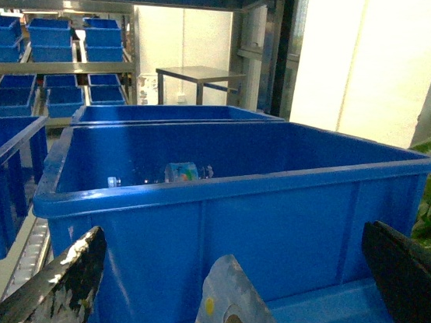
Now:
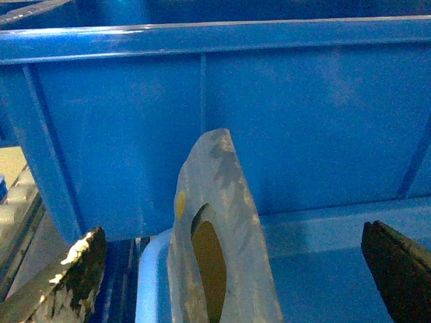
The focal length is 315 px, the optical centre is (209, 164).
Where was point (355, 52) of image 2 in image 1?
[295, 192]
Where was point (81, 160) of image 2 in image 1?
[110, 277]
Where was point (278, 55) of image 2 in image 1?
[249, 197]
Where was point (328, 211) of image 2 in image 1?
[289, 300]
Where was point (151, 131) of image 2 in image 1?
[165, 251]
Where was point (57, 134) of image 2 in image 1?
hidden
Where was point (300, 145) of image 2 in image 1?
[266, 252]
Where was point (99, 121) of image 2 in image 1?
[130, 247]
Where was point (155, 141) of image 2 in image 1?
[167, 258]
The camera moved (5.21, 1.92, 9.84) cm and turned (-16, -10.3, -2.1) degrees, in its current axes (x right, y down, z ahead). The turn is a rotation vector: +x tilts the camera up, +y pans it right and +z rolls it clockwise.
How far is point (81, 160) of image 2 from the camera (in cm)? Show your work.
Match in image 1: (110, 277)
Lens distortion: small
Corrected for the turn = (110, 277) rotated by (16, 10.3, 2.1) degrees = (171, 180)
Disparity in x = 171 − 81 = 90 px
Pixels from centre = 171 − 209 = -38 px
Depth = (focal length × move right − pixels from centre × move ahead) ÷ disparity = (315 × 5.21 − (-38) × 9.84) ÷ 90 = (1641.15 − (-373.92)) ÷ 90 = 2015.07 ÷ 90 = 22.4 cm
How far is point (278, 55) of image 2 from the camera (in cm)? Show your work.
Match in image 1: (249, 197)
Lens distortion: small
Corrected for the turn = (249, 197) rotated by (16, 10.3, 2.1) degrees = (310, 110)
Disparity in y = 110 − 55 = 55 px
Pixels from centre = 110 − 164 = -54 px
Depth = (focal length × move down − pixels from centre × move ahead) ÷ disparity = (315 × 1.92 − (-54) × 9.84) ÷ 55 = (604.8 − (-531.36)) ÷ 55 = 1136.16 ÷ 55 = 20.7 cm
